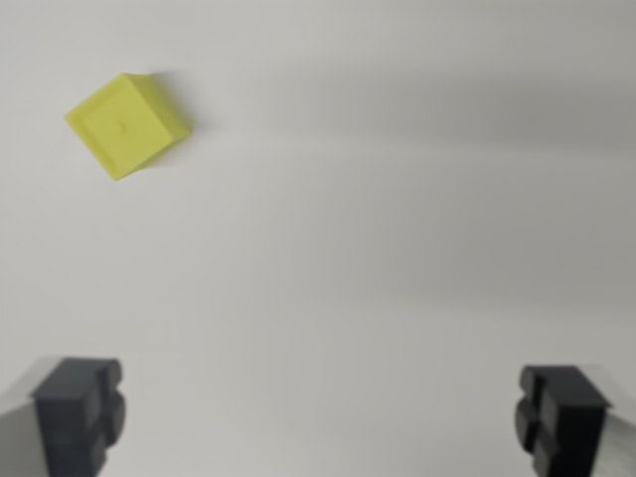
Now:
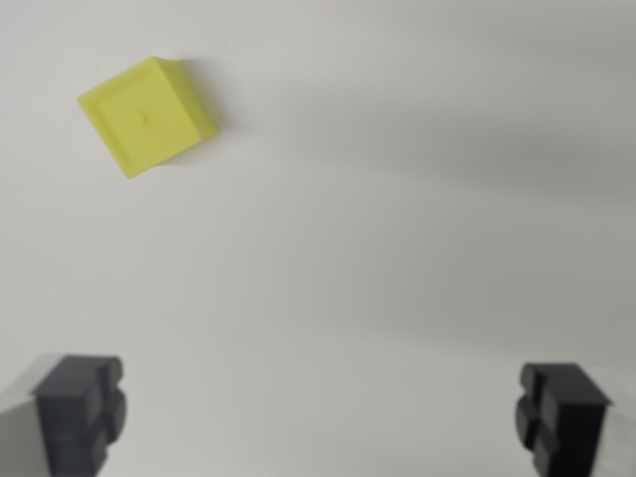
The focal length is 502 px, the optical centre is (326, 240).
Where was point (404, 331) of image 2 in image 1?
[379, 293]
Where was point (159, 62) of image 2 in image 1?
[129, 77]
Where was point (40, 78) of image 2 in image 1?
[31, 103]
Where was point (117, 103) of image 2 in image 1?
[98, 117]
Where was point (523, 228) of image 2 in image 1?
[472, 188]
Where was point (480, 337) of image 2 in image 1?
[447, 291]
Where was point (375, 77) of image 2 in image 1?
[322, 69]
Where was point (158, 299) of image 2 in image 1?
[156, 288]
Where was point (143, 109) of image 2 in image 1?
[121, 119]
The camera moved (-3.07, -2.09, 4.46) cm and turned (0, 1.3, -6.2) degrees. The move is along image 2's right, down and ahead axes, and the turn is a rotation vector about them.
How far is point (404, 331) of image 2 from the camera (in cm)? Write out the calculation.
Match in image 1: (379, 293)
Lens distortion: small
With the camera's turn undone = (379, 293) rotated by (0, -1.3, 6.2) degrees = (362, 298)
Parallax in x = 362 − 404 = -42 px
Pixels from centre = 362 − 326 = 36 px
Depth = (focal length × move right − pixels from centre × move ahead) / parallax = (502 × (-3.07) − 36 × 4.46) / (-42) = (-1541.14 − 160.56) / (-42) = -1701.7 / (-42) = 40.5 cm
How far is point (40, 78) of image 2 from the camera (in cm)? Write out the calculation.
Match in image 1: (31, 103)
Lens distortion: small
With the camera's turn undone = (31, 103) rotated by (0, -1.3, 6.2) degrees = (32, 69)
Parallax in y = 69 − 78 = -9 px, too small to triangulate
Depth by eye ≈ 34.9 cm
